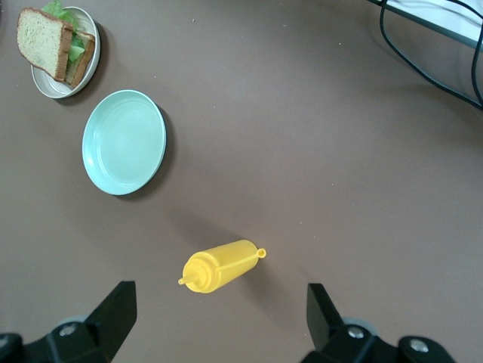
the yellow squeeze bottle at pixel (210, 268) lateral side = Left.
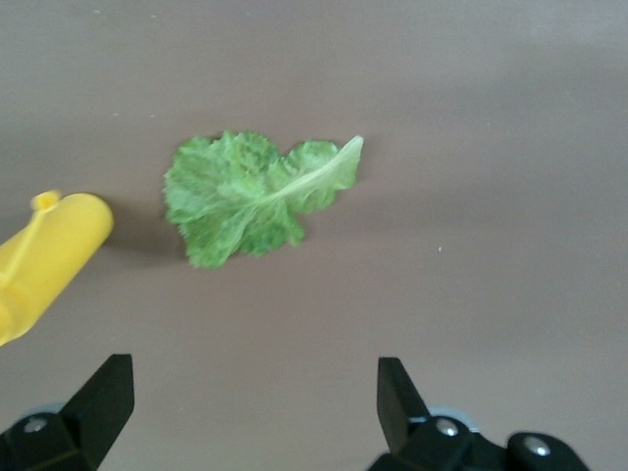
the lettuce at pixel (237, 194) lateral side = Left.
